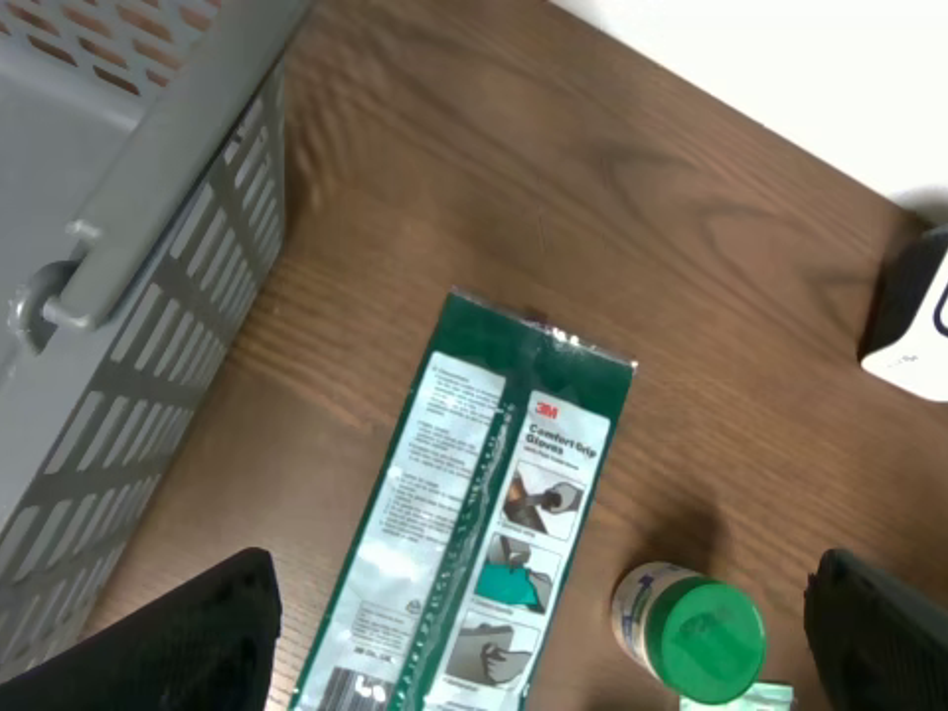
Should the end effector go left or right so it's aligned with the green packet at (433, 629)?
left
In the gripper frame, what is the left/right and up/down move toward the small green-lidded jar?
8.3 cm right, then 22.1 cm down
Left/right offset of the grey basket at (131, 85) with respect to the end effector?
23.9 cm left
How much does the wrist need to advance for the fingertips to be even with the green packet at (433, 629)?
~20.4 cm
What's the distance from my viewpoint to the small green-lidded jar?
~35.8 cm
